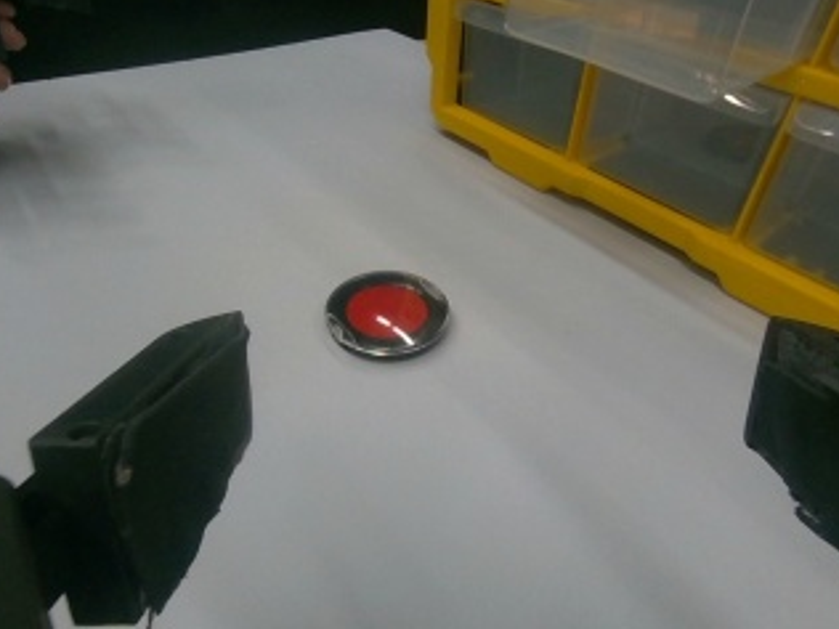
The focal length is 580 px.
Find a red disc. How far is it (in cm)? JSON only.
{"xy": [388, 309], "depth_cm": 28.8}
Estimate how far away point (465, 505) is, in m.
0.21
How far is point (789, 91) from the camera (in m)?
0.27
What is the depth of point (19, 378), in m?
0.25
